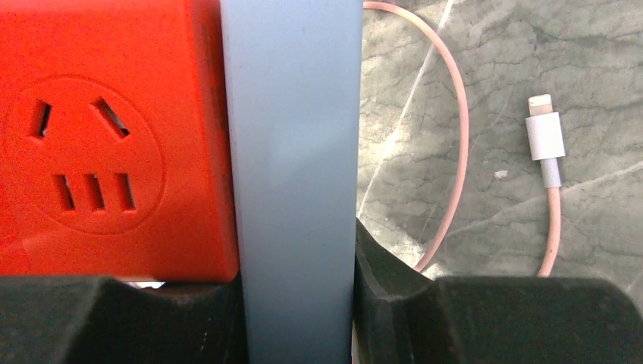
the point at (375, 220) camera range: 16.4 cm
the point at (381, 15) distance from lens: 15.0 cm
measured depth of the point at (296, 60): 6.3 cm
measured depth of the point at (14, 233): 6.6 cm
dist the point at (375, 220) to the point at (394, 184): 2.2 cm
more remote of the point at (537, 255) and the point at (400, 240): the point at (400, 240)
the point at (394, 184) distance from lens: 15.4 cm
